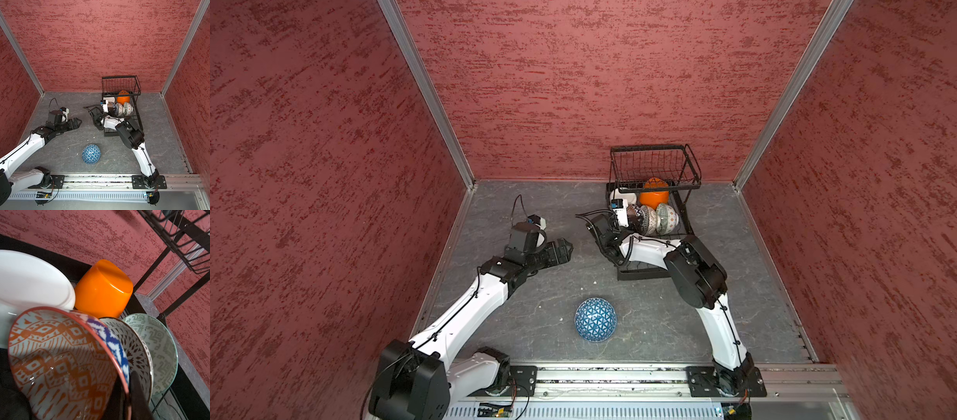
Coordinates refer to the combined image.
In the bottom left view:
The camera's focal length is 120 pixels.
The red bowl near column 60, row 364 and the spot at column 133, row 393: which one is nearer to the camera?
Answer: I'd say the spot at column 133, row 393.
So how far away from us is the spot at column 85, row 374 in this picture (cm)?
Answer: 14.0 centimeters from the camera.
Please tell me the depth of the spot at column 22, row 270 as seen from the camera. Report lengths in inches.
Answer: 5.9 inches or so.
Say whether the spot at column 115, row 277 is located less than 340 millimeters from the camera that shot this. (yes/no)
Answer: Yes
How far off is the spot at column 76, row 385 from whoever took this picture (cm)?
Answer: I'd estimate 14.0 centimeters.
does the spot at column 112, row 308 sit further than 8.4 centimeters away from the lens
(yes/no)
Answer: Yes
